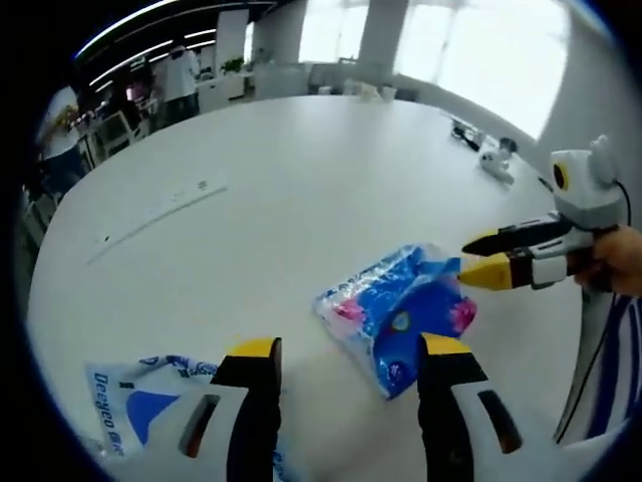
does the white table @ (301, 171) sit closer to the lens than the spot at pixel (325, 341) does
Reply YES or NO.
NO
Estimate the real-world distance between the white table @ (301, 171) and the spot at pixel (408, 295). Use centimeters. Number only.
25.3
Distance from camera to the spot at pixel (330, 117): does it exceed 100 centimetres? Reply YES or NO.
NO
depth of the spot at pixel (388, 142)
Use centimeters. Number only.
46.3
